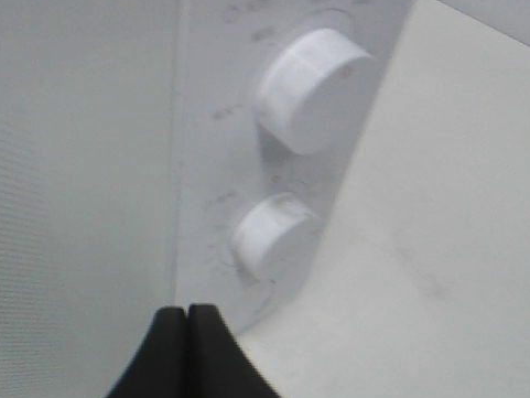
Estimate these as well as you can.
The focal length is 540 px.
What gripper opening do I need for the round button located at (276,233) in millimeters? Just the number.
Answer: 41
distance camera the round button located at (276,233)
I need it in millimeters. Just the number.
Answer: 244
